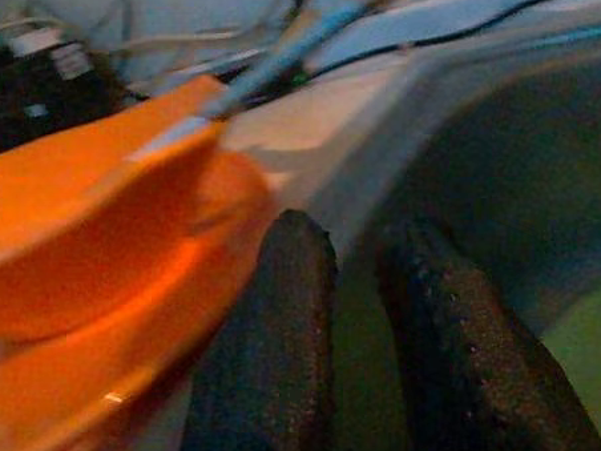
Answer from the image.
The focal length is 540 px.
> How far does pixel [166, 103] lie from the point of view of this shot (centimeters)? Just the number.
29.9
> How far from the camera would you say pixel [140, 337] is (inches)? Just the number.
8.0
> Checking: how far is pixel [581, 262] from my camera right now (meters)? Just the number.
0.357
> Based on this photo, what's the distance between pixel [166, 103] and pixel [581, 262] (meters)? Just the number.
0.290
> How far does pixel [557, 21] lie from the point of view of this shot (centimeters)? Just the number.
36.8
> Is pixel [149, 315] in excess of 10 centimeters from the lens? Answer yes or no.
Yes.
